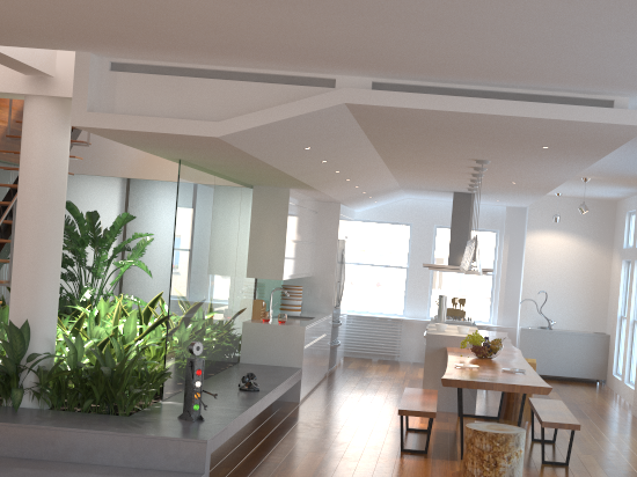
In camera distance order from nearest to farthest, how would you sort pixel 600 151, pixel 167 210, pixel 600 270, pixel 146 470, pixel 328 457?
pixel 146 470 < pixel 600 151 < pixel 328 457 < pixel 167 210 < pixel 600 270

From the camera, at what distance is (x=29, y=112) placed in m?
7.53

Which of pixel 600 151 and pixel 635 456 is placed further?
pixel 635 456

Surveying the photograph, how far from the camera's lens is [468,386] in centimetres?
807

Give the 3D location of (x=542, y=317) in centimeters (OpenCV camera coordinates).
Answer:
(335, 118, 1511)

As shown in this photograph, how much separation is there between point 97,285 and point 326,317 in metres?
2.75

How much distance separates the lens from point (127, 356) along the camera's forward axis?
7.44m

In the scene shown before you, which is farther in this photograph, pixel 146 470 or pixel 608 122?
pixel 146 470

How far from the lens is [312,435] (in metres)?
9.07

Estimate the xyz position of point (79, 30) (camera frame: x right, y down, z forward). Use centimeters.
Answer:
(-125, -109, 563)

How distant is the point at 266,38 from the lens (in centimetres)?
534

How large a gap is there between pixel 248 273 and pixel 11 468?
4798 mm

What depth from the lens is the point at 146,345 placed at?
26.2ft

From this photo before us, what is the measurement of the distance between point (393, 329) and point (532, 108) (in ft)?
33.5

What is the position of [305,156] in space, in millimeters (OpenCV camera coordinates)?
(-97, -629, 8022)

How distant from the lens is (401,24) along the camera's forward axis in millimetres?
4702

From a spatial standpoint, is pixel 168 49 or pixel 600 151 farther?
pixel 600 151

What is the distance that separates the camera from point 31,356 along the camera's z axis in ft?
24.0

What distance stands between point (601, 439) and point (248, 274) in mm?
4048

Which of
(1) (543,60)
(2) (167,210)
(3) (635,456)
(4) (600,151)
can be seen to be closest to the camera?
(1) (543,60)

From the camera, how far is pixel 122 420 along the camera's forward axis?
23.5ft

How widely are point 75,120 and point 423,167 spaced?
4.43m

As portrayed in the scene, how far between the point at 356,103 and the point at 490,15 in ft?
5.94
